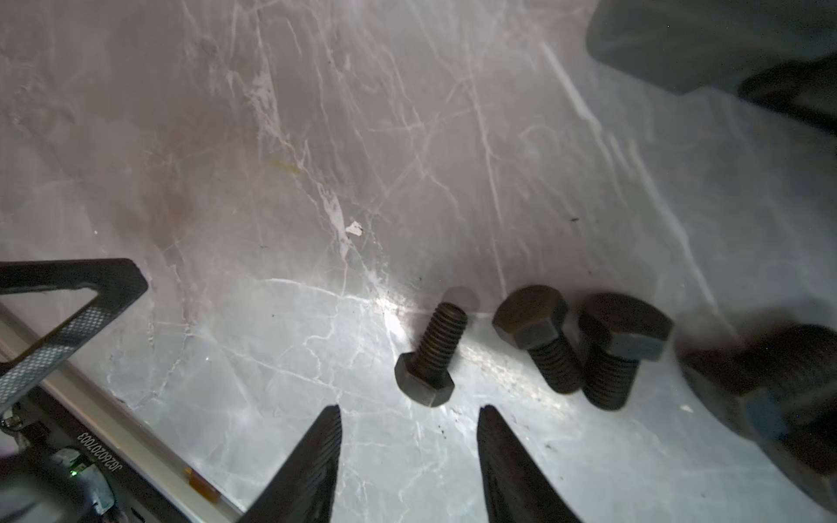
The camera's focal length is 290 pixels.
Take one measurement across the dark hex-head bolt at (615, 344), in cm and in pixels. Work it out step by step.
Physical size ~ 3.6 cm
Edge pixels: (591, 402), (635, 298)
Apparent size = sqrt((635 - 591)**2 + (402 - 298)**2) = 113 px
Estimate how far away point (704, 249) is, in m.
0.091
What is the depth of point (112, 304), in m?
0.121
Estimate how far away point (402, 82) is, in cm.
11.0
